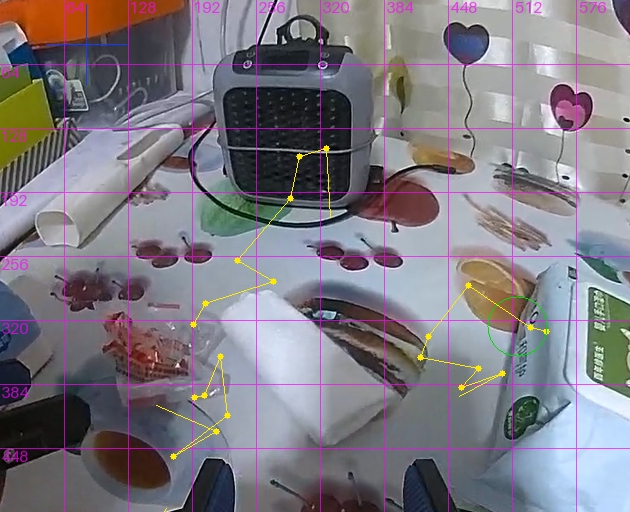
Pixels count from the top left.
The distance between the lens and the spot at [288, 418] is 24 centimetres.
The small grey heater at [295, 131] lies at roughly 35 centimetres from the camera.
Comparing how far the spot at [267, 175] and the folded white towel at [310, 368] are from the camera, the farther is the spot at [267, 175].
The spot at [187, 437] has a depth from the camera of 23 centimetres.
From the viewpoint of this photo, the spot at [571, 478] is 16 centimetres away.
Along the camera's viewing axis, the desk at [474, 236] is 38 centimetres out.
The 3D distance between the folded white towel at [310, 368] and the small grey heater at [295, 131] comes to 19 centimetres.
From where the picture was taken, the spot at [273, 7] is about 54 centimetres away.
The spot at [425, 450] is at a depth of 22 centimetres.
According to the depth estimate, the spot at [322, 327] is 29 centimetres from the camera.
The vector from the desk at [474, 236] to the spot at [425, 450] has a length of 21 centimetres.
